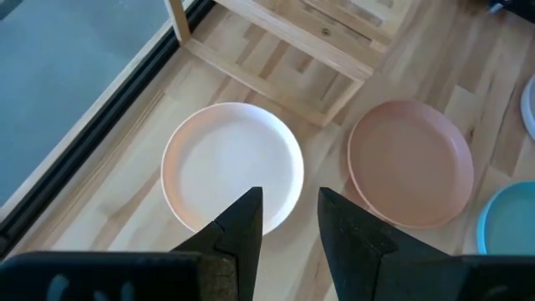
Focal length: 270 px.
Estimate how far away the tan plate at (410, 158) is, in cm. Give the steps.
Actual size ≈ 19.0 cm
Edges: (410, 101), (410, 227)
Apparent size = 227 - 101 = 126 px
Distance from the camera = focal length · actual size / apparent size = 270 · 19.0 / 126 = 40.7 cm
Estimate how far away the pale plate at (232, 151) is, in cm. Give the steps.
Actual size ≈ 18.5 cm
Edges: (162, 165), (302, 170)
Apparent size = √((302 - 162)² + (170 - 165)²) = 140 px
Distance from the camera = focal length · actual size / apparent size = 270 · 18.5 / 140 = 35.7 cm
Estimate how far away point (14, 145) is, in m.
1.147
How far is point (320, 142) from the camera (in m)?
0.398
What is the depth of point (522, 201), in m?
0.403
